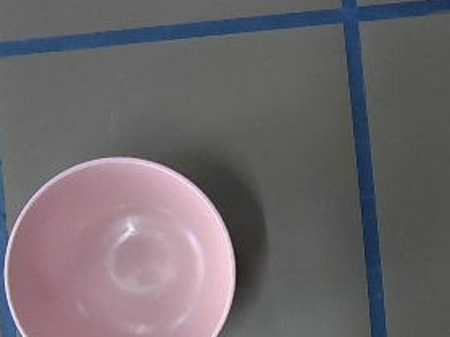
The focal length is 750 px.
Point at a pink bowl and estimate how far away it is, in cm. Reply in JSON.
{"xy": [121, 255], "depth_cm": 48.0}
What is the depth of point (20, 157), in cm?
48.9
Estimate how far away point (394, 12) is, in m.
0.478
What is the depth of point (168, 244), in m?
0.476
